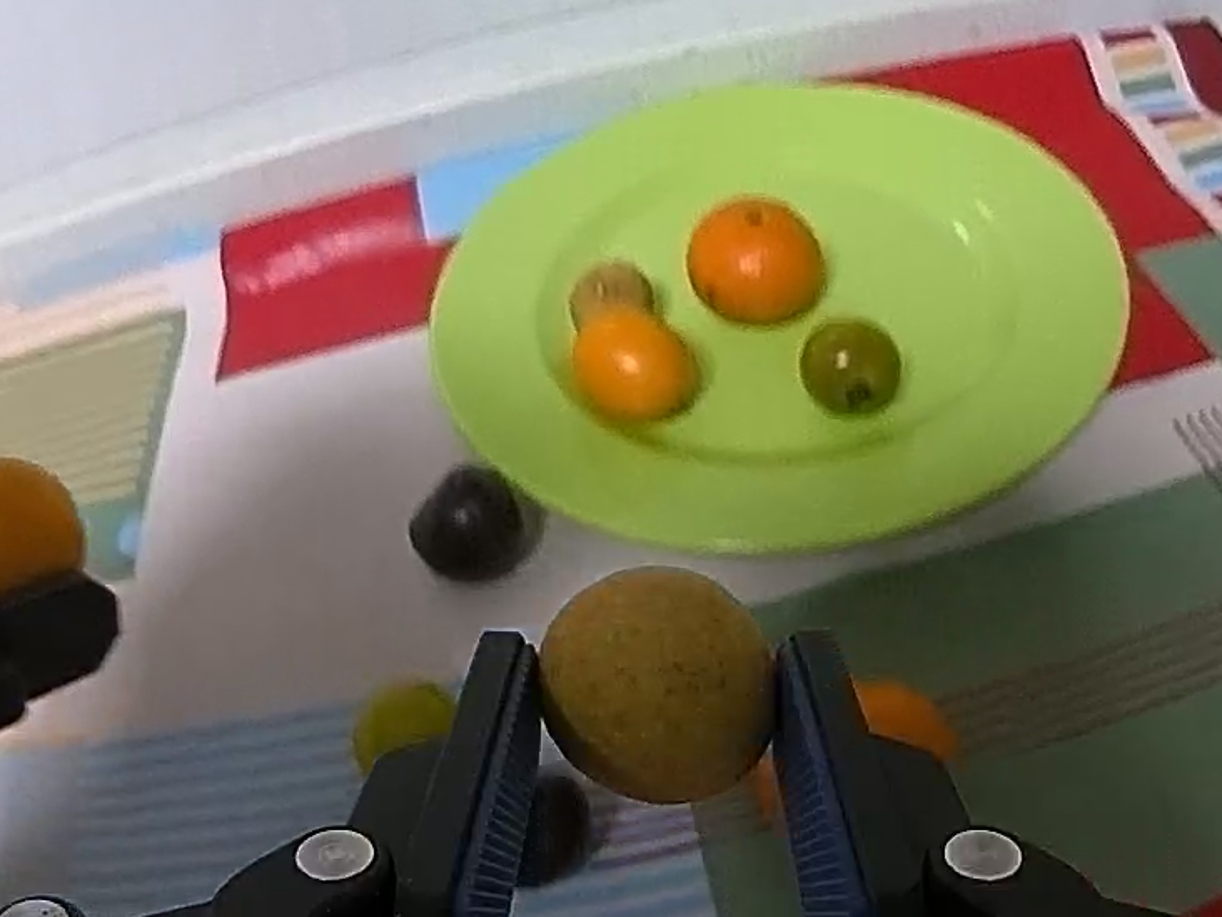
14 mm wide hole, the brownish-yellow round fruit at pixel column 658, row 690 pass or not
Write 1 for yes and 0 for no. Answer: 0
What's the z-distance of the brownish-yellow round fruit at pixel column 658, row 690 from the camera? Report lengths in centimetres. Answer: 10.4
